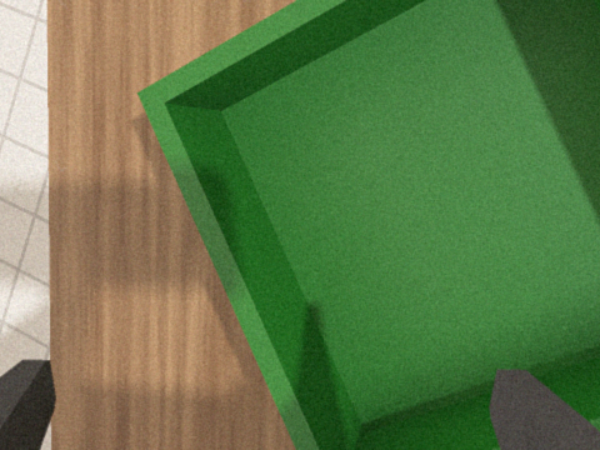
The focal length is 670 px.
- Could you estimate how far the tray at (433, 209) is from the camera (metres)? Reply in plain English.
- From where the picture was taken, the tray at (433, 209) is about 0.191 metres away.
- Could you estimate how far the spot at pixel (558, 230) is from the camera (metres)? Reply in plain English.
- From where the picture was taken, the spot at pixel (558, 230) is about 0.184 metres away.
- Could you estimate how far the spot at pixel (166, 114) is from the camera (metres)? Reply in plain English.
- From where the picture was taken, the spot at pixel (166, 114) is about 0.168 metres away.
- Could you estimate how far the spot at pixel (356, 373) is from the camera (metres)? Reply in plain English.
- From where the picture was taken, the spot at pixel (356, 373) is about 0.202 metres away.
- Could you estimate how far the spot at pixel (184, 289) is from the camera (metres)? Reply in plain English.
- From where the picture was taken, the spot at pixel (184, 289) is about 0.218 metres away.
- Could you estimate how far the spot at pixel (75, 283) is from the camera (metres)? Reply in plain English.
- From where the picture was taken, the spot at pixel (75, 283) is about 0.229 metres away.
